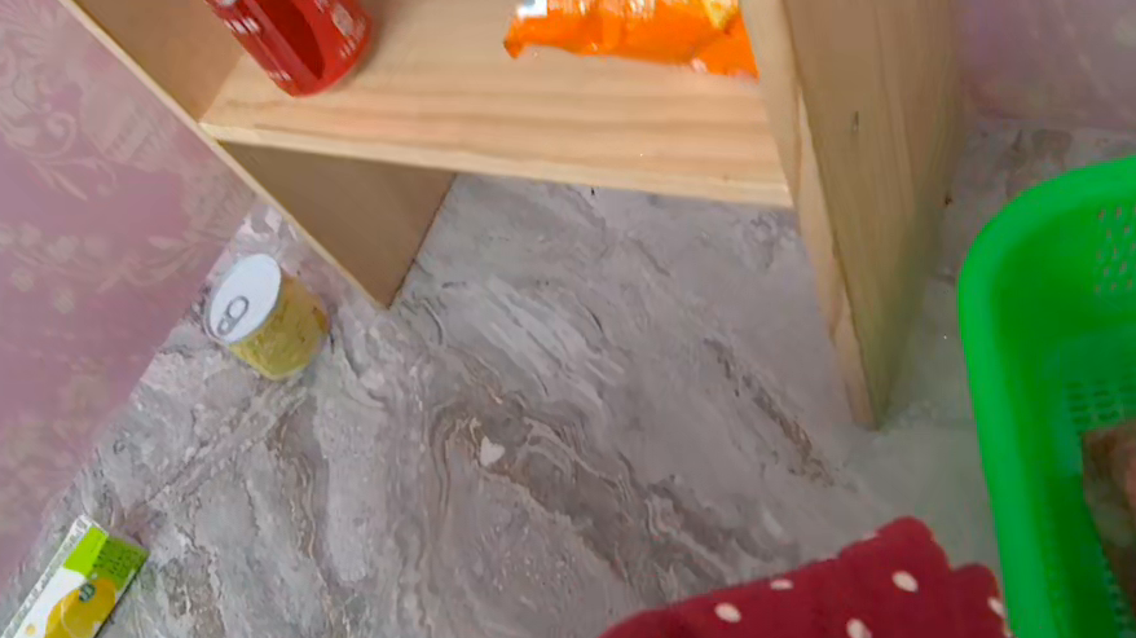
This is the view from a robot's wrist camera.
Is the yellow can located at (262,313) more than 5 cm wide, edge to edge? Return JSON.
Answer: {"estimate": true}
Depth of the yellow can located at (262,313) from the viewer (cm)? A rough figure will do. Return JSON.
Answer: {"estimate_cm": 67}
